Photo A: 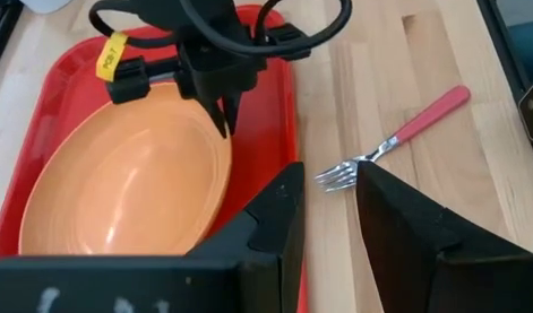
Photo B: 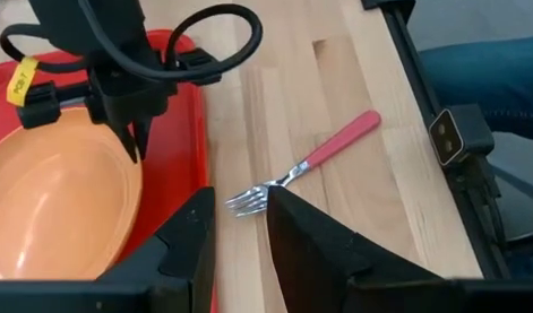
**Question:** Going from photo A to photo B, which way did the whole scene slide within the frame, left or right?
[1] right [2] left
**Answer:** [2]

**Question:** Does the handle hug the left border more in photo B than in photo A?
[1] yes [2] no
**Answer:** [1]

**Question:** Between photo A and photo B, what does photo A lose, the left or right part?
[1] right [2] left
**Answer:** [1]

